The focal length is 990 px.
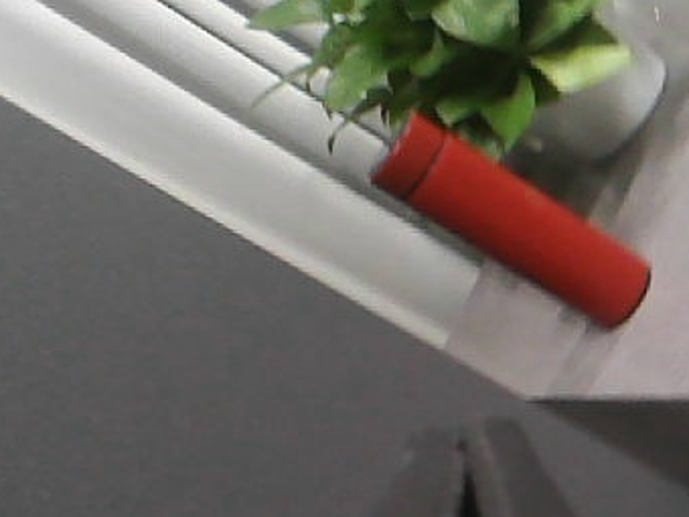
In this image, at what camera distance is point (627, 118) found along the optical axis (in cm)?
86.6

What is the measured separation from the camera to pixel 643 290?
728mm

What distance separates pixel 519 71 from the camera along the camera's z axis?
0.824 meters

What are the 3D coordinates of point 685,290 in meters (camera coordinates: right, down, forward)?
(0.239, 0.023, 0.676)

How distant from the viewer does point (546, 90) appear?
82.0 cm

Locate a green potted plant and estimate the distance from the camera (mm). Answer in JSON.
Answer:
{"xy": [461, 3], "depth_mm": 812}

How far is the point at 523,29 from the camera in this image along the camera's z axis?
82.2 cm

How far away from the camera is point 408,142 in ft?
2.335

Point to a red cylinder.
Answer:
[511, 217]

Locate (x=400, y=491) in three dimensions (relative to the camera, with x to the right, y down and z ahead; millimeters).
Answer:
(5, 22, 96)

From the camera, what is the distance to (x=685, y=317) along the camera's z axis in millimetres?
660

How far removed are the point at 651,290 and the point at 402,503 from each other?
0.657 m

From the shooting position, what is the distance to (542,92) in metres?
0.822
